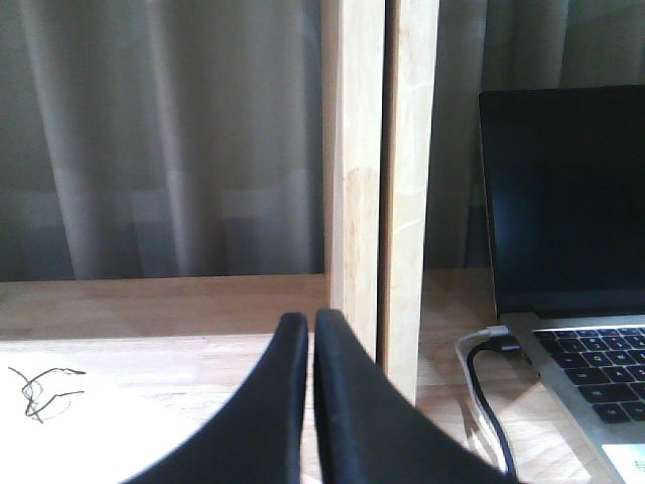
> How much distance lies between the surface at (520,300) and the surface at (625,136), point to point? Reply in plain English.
19.3 centimetres or so.
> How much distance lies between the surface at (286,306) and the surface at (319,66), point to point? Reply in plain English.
27.1 centimetres or so.
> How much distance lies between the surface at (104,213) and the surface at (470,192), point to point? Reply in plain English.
44.6 centimetres or so.
